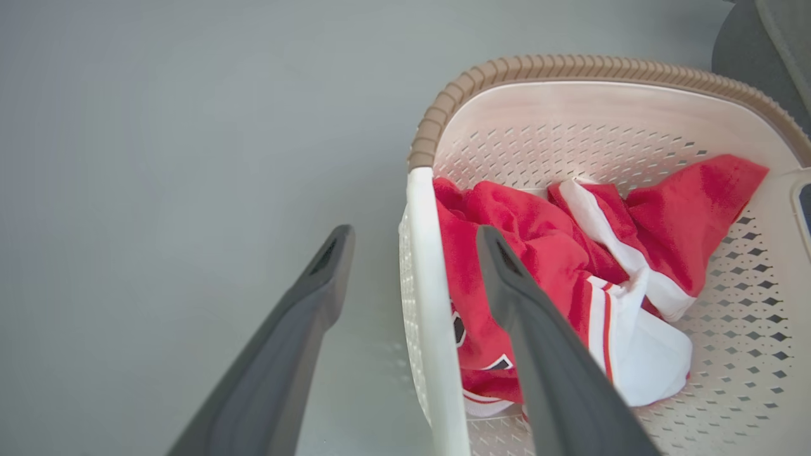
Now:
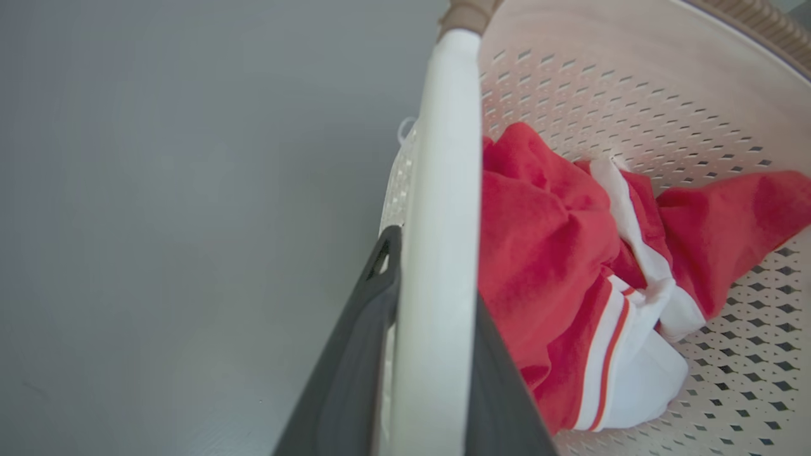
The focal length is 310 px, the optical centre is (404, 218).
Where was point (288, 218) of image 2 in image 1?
hidden
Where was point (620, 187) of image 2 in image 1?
[586, 201]
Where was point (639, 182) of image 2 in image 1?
[605, 191]
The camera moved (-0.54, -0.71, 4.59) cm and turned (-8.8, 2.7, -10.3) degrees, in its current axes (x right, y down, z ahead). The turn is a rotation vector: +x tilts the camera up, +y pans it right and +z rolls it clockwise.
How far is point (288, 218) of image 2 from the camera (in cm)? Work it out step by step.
In image 1: hidden, so can't triangulate
Depth ≈ 22.4 cm
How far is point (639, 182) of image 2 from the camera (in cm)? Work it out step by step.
In image 1: (605, 191)
Lens distortion: small
Without the rotation = (605, 191) rotated by (8.8, -2.7, 10.3) degrees = (594, 179)
Parallax in x = 594 - 639 = -45 px
Pixels from centre = 594 - 404 = 190 px
Depth = (focal length * move right - pixels from centre * move ahead) / parallax = (310 * (-0.54) - 190 * 4.59) / (-45) = (-167.4 - 872.1) / (-45) = -1039.5 / (-45) = 23.1 cm
